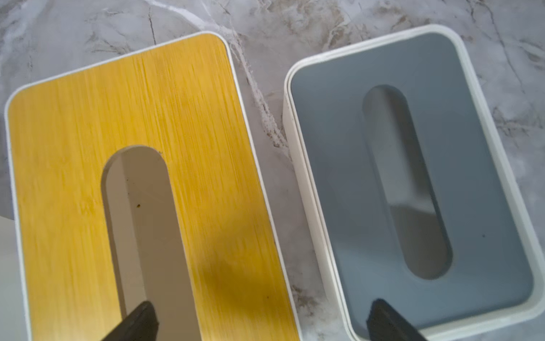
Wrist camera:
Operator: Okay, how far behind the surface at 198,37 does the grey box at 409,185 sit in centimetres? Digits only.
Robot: 2.2
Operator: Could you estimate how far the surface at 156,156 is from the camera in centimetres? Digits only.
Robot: 12.2
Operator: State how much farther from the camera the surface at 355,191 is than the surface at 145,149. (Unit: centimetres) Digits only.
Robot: 3.2
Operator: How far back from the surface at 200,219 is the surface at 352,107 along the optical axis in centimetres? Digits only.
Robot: 4.7
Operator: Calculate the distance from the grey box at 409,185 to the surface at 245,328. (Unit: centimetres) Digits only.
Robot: 12.4
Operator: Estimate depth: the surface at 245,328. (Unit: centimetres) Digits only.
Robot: 11.1
